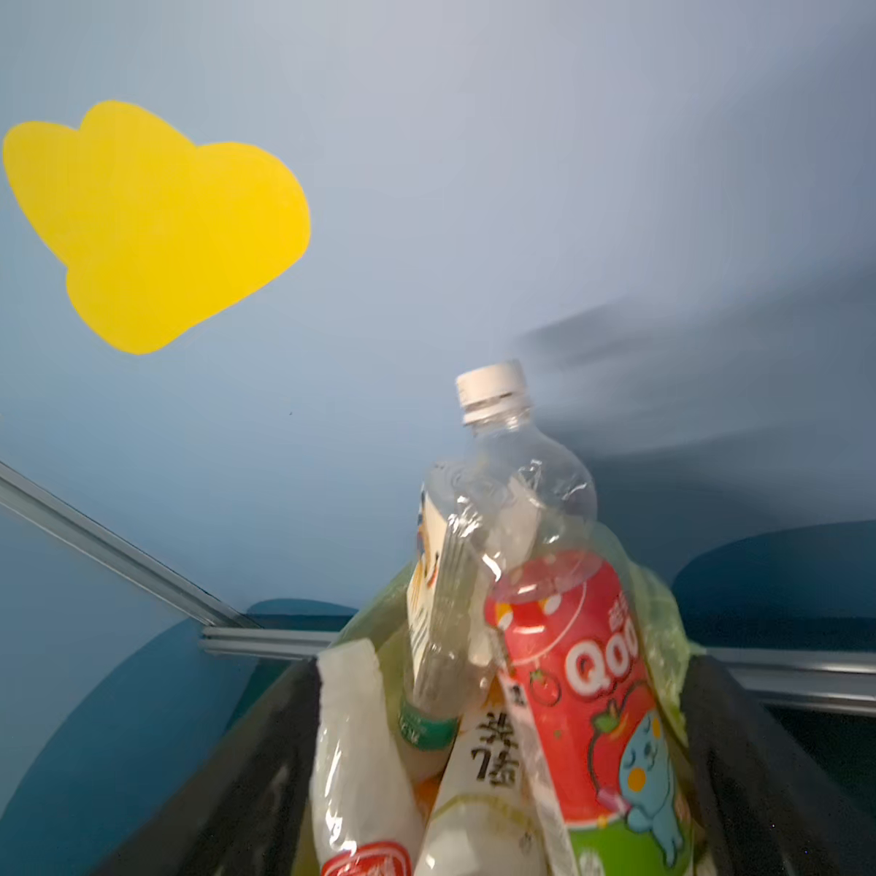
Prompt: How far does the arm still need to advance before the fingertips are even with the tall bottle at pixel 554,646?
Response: 0.06 m

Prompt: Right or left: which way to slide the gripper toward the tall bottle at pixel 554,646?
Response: right

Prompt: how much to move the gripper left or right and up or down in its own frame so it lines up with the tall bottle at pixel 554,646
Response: right: 0.02 m, down: 0.07 m

